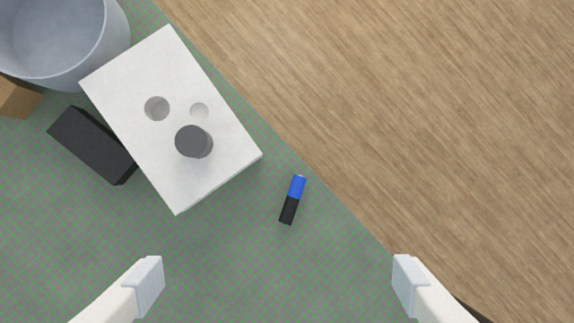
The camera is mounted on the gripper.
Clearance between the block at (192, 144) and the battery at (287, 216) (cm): 5
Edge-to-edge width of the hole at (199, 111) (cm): 2
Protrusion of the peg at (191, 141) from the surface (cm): 3
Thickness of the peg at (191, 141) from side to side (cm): 3
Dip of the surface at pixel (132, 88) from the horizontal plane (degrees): 0
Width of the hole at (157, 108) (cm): 3
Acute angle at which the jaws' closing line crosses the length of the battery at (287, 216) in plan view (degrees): 70
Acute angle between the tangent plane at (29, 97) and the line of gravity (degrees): 0
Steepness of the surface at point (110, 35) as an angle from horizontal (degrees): 89
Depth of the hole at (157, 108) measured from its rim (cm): 2
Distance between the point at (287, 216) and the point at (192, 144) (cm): 15
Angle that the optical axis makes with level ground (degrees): 85
